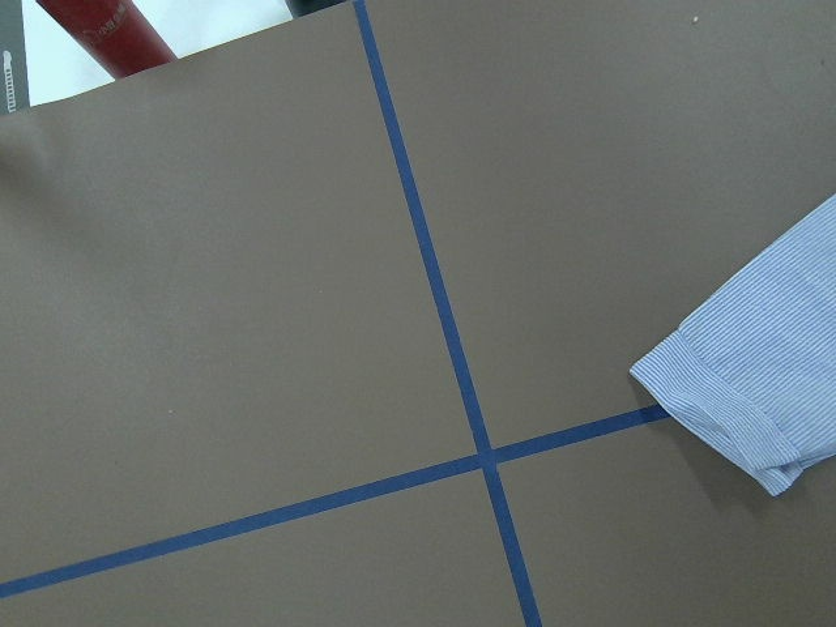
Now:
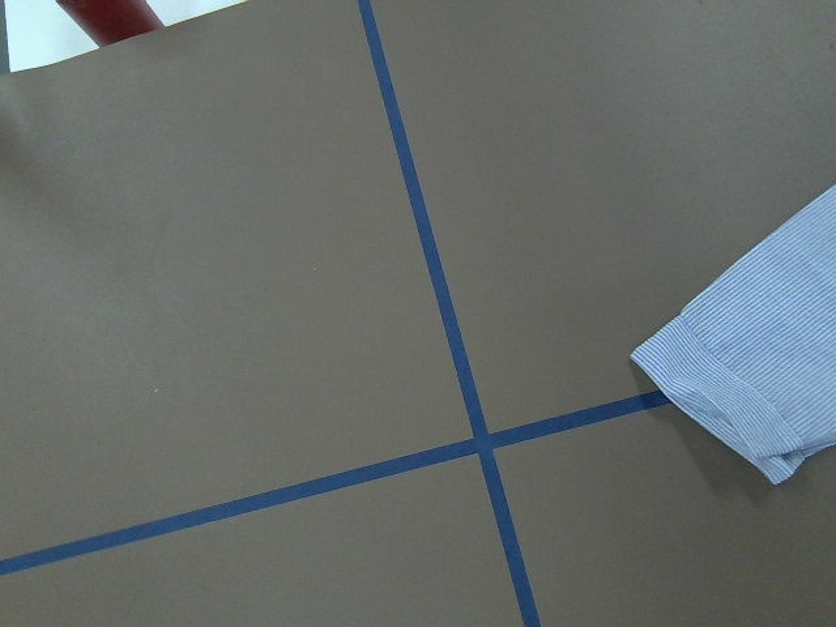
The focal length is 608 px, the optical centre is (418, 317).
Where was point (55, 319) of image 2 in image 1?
[74, 343]
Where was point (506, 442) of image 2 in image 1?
[509, 457]
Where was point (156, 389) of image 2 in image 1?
[170, 409]
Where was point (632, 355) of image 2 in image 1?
[631, 370]
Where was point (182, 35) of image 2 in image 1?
[192, 67]
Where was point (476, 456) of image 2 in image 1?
[479, 471]
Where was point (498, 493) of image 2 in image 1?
[502, 507]
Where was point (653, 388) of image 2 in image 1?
[652, 402]
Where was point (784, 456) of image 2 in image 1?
[782, 468]
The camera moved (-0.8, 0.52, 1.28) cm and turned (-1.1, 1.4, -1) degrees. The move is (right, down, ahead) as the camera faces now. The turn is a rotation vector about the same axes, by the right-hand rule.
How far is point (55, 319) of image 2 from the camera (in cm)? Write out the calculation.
Same point in image 1: (74, 343)
Lens distortion: small
With the camera's turn undone = (74, 343) rotated by (1.1, -1.4, 1) degrees = (54, 325)
Parallax in y = 325 - 319 = 6 px, too small to triangulate
Estimated depth ~ 45.9 cm
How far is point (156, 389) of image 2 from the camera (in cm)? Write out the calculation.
Same point in image 1: (170, 409)
Lens distortion: small
With the camera's turn undone = (170, 409) rotated by (1.1, -1.4, 1) degrees = (152, 393)
Parallax in x = 152 - 156 = -4 px, too small to triangulate
Estimated depth ~ 43.7 cm
